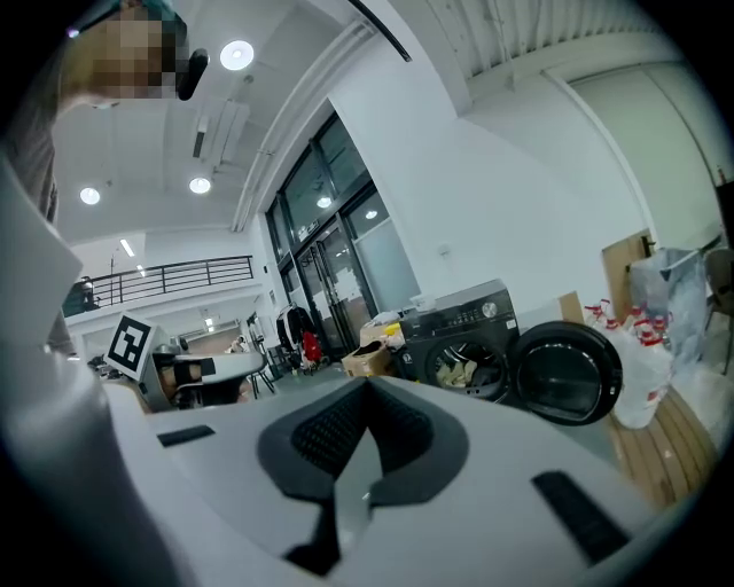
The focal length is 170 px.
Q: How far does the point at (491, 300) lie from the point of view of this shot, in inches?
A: Looks like 26.0 in.
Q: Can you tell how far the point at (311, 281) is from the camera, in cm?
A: Maybe 355.1 cm.
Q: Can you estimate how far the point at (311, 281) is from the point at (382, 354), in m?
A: About 2.404 m, straight-line.
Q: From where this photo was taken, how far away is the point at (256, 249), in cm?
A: Approximately 457.3 cm.
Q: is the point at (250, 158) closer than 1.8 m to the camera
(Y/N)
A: N.
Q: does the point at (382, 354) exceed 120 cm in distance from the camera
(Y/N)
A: Y.
